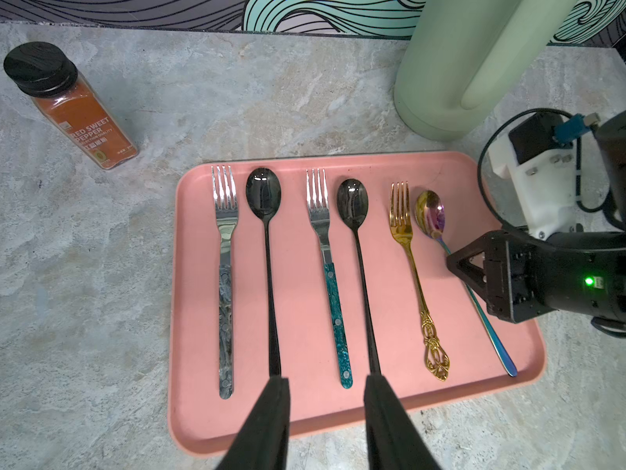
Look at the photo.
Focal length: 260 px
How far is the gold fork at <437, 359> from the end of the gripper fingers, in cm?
22.4
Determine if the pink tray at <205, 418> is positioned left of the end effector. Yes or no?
Yes
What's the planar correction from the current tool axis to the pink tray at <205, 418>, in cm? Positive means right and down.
-10.9, 15.2
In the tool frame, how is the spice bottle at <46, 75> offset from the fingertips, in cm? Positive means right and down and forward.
-22.6, -10.1, 18.1
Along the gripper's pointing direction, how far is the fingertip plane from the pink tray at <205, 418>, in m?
0.078
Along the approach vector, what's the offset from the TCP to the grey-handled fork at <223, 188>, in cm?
23.3
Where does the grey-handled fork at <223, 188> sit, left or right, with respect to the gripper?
left
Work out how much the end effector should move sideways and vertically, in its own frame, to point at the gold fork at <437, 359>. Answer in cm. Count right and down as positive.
11.5, 14.3
